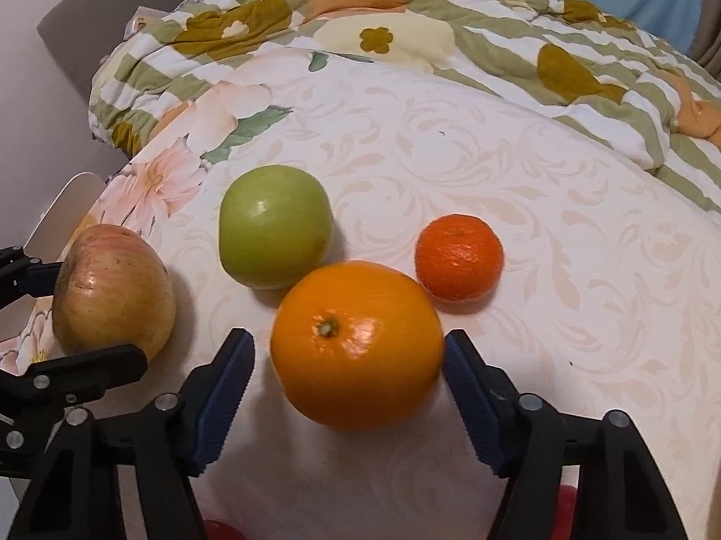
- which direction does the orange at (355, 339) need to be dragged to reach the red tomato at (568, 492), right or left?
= right
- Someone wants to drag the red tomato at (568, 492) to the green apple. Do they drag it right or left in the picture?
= left
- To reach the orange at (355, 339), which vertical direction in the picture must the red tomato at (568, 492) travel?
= up
